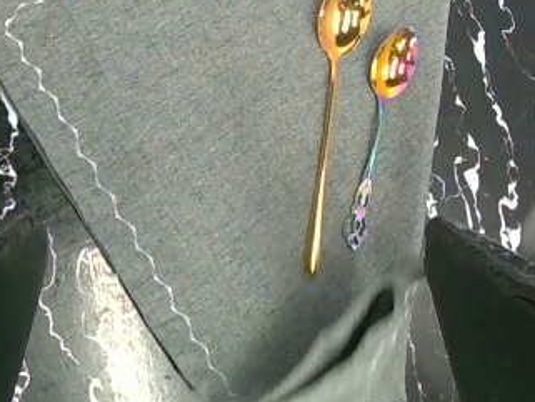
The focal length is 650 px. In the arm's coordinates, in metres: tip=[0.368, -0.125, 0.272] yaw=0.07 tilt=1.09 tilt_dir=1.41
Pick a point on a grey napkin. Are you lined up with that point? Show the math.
Grey napkin: pixel (157, 60)
Where the gripper would land if lowered vertically: (63, 246)
Error right in the picture ≈ 0.050 m
Error up in the picture ≈ 0.119 m
Picture right, in the arm's axes = (cos(yaw), sin(yaw)) = (cos(0.07), sin(0.07)) = (0.998, 0.070)
Picture up, in the arm's axes = (-sin(yaw), cos(yaw)) = (-0.070, 0.998)
Move = error right × picture right + error up × picture up = 0.050 × (0.998, 0.070) + 0.119 × (-0.070, 0.998) = (0.042, 0.122) m
Target = tip + move = (0.368, -0.125) + (0.042, 0.122) = (0.410, -0.003) m
Distance to move = √(0.042² + 0.122²) = 0.129 m
Lined up (within 0.02 m)? 0.129 ≥ 0.02, so no
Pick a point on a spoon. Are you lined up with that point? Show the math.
Spoon: pixel (342, 22)
Where the gripper would land if lowered vertically: (63, 246)
Error right in the picture ≈ 0.178 m
Error up in the picture ≈ 0.159 m
Picture right, in the arm's axes = (cos(yaw), sin(yaw)) = (cos(0.07), sin(0.07)) = (0.998, 0.070)
Picture up, in the arm's axes = (-sin(yaw), cos(yaw)) = (-0.070, 0.998)
Move = error right × picture right + error up × picture up = 0.178 × (0.998, 0.070) + 0.159 × (-0.070, 0.998) = (0.167, 0.171) m
Target = tip + move = (0.368, -0.125) + (0.167, 0.171) = (0.535, 0.046) m
Distance to move = √(0.167² + 0.171²) = 0.239 m
Lined up (within 0.02 m)? 0.239 ≥ 0.02, so no
